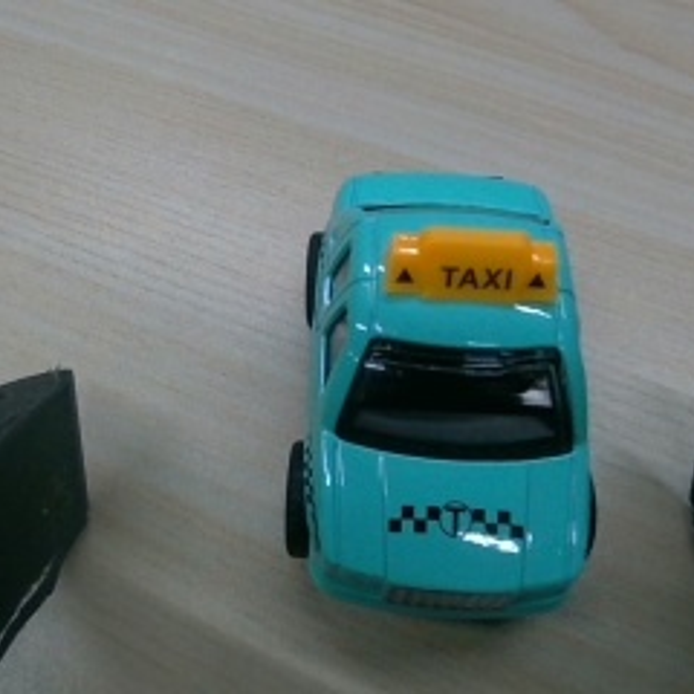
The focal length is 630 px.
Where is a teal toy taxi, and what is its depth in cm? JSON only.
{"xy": [443, 484], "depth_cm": 7.5}
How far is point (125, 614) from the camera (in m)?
0.09
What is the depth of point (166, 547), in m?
0.10
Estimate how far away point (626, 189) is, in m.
0.13
